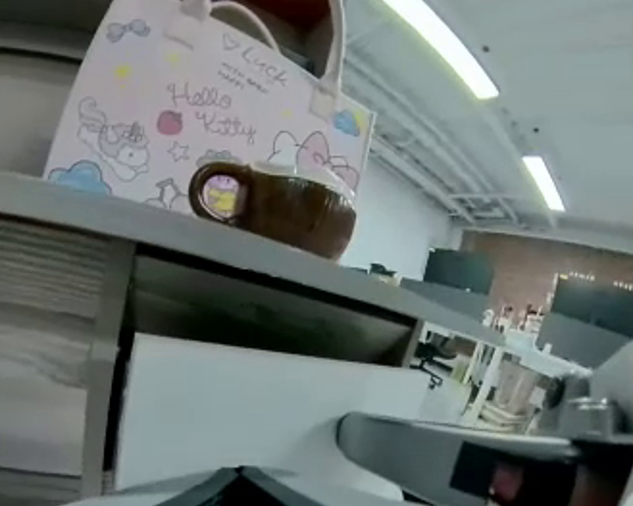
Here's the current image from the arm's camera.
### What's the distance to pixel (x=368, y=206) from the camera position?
4.252 meters

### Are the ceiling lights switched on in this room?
Yes, the ceiling lights are glowing.

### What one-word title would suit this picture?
Workspace

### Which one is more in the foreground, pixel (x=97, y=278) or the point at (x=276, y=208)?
pixel (x=97, y=278)

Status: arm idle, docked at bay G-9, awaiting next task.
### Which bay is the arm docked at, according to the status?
Bay G-9

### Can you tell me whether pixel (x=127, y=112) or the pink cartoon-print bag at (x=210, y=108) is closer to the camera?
pixel (x=127, y=112)

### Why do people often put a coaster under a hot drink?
A coaster protects the table from heat marks and moisture rings.

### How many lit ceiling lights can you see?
Two lights

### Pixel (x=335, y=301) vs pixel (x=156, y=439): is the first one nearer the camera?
nope

